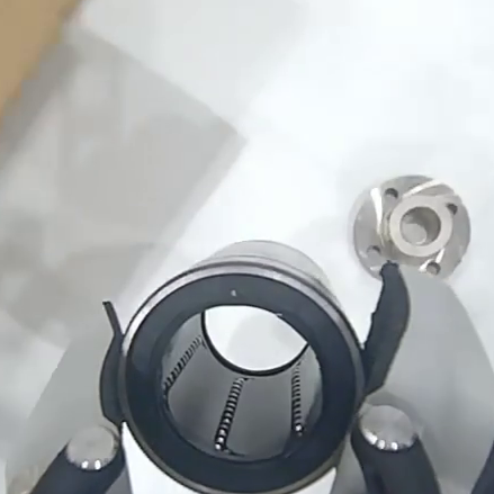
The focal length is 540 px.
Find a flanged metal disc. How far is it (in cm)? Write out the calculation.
Location: (413, 227)
Endpoints: (353, 222), (471, 230)
Apparent size = √((471 - 353)² + (230 - 222)²) = 118 px
True size ≈ 5.7 cm
Distance = focal length · true size / apparent size = 540 · 5.7 / 118 = 26.1 cm
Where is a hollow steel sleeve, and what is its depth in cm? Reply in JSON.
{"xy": [228, 412], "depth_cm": 12.0}
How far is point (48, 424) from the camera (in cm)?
9.3
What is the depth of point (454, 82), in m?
0.28
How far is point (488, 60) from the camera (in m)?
0.27
